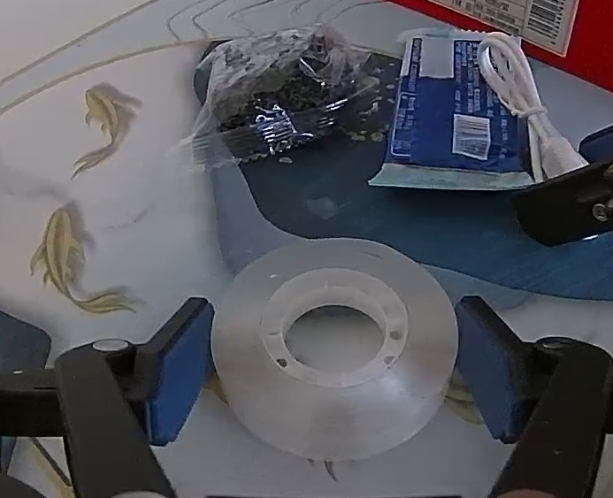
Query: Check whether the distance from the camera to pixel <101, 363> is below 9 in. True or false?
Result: True.
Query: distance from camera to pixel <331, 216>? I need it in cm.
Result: Around 19.7 cm.
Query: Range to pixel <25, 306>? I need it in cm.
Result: 18.2 cm from the camera.
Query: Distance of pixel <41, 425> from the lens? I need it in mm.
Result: 98 mm or so.
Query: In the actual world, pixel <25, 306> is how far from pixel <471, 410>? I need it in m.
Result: 0.125 m
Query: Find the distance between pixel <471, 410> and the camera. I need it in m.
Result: About 0.155 m.
